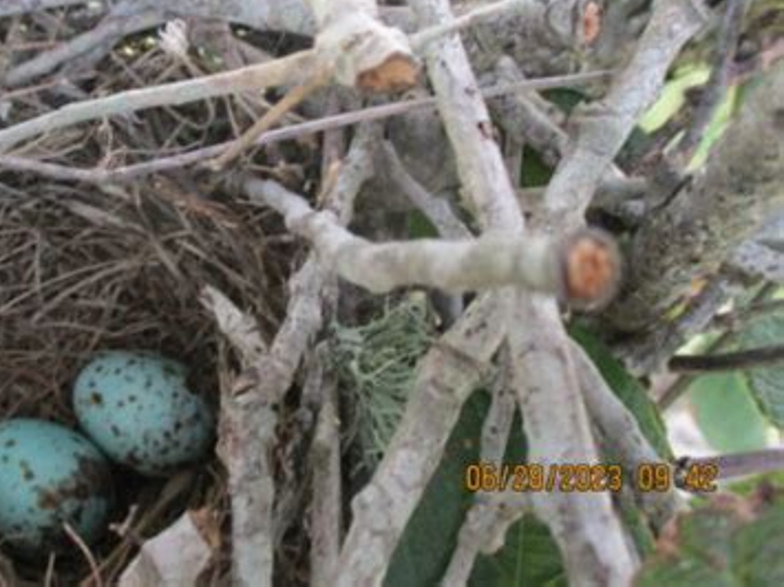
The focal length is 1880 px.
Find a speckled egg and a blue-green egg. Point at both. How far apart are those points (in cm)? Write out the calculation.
Speckled egg: at (40, 482), depth ≈ 27.2 cm
Blue-green egg: at (142, 411), depth ≈ 27.2 cm
Gap across the image ≈ 1.8 cm
Depth gap = 27.2 - 27.2 = 0.0 cm
Total distance = sqrt(gap across the image^2 + depth gap^2) = sqrt(1.8^2 + 0.0^2) = 1.8 cm
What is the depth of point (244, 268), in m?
0.258
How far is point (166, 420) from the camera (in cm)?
27.2
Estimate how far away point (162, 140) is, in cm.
26.8
